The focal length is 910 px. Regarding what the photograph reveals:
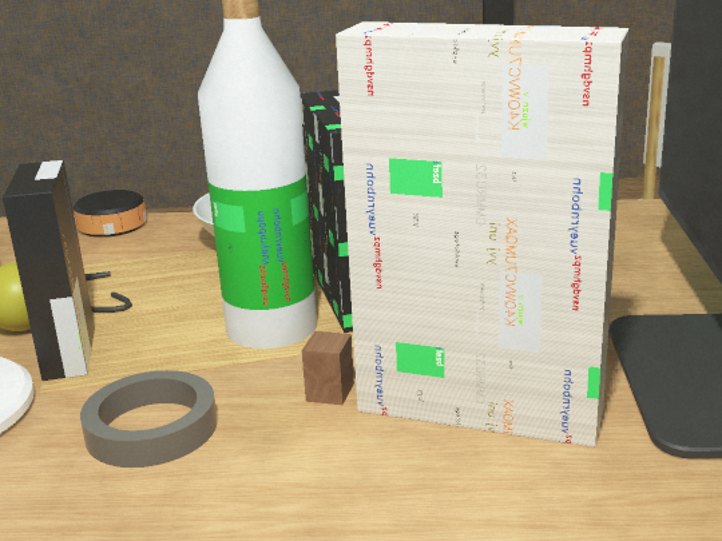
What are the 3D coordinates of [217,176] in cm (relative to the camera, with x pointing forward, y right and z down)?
(80.1, -12.5, -8.1)

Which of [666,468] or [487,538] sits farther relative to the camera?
[666,468]

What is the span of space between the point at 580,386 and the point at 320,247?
355 millimetres

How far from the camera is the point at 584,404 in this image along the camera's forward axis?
2.215ft

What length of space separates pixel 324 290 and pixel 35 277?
29.0cm

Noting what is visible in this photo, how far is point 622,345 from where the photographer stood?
31.83 inches

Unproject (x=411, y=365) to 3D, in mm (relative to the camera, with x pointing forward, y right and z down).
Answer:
(715, 39, 74)

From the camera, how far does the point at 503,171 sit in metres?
0.625

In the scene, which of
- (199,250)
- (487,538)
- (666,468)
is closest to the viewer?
(487,538)

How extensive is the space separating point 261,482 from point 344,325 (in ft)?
0.759

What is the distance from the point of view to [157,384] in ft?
2.535

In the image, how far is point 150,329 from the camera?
35.61 inches

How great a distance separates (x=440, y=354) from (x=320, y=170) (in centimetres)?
25.7

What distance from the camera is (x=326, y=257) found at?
90.9cm

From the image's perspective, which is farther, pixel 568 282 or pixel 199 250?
pixel 199 250

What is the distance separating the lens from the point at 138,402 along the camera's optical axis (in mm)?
775

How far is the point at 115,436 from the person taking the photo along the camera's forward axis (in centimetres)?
69.6
